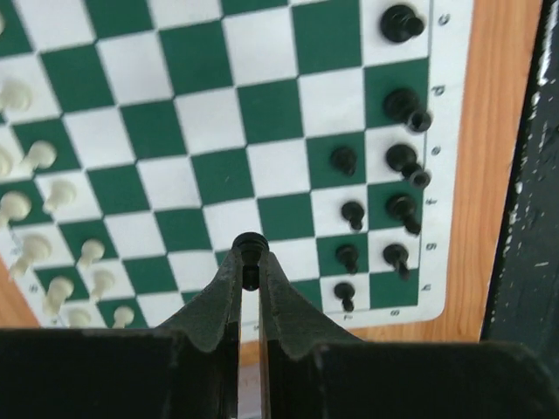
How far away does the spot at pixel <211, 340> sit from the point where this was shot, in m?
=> 0.067 m, roughly.
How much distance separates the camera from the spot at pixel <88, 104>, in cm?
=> The depth is 22.4 cm.
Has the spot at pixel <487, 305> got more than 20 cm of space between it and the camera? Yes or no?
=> yes
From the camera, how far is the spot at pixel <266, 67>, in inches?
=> It's 8.5 in away.
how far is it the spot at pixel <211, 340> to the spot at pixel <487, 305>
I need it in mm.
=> Roughly 313 mm in a straight line.
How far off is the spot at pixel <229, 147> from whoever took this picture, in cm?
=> The spot at pixel <229, 147> sits about 23.9 cm away.
